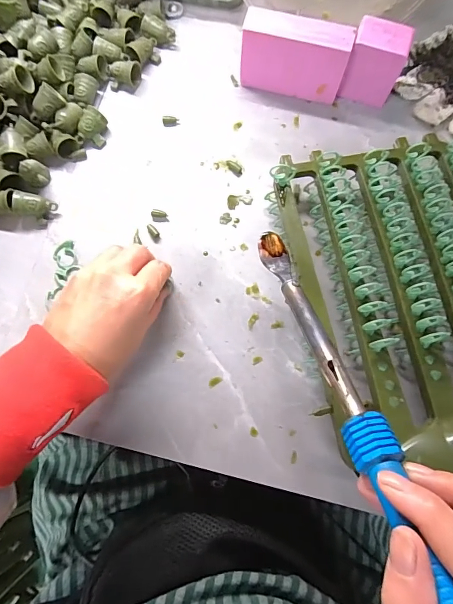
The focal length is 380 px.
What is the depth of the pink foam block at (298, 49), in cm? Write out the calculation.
Edges: (241, 44), (346, 67)
Real size ≈ 11.3 cm
Size in pixels = sqrt((346 - 241)^2 + (67 - 44)^2) = 107 px
Distance from the camera = focal length * real size / size in pixels = 380 * 11.3 / 107 = 40.1 cm
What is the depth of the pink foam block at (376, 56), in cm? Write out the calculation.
Edges: (390, 21), (364, 103)
Real size ≈ 9.1 cm
Size in pixels = sqrt((390 - 364)^2 + (103 - 21)^2) = 86 px
Distance from the camera = focal length * real size / size in pixels = 380 * 9.1 / 86 = 40.2 cm
